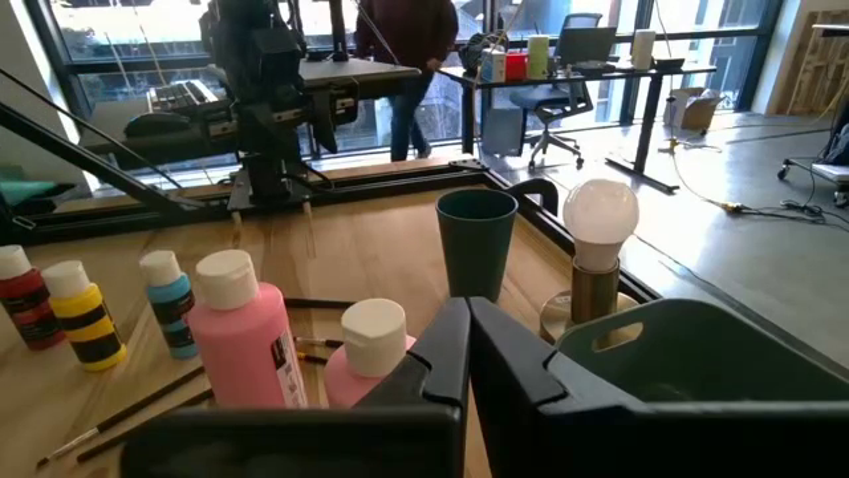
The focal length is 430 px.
The white cap seen at (373, 318) width in m? Leave out the unit.
0.024
Could you estimate how far the small blue bottle seen at (169, 294) is from the camera in m? Leave out the unit.
0.364
The white cap seen at (373, 318) — depth in m? Leave out the unit.
0.177
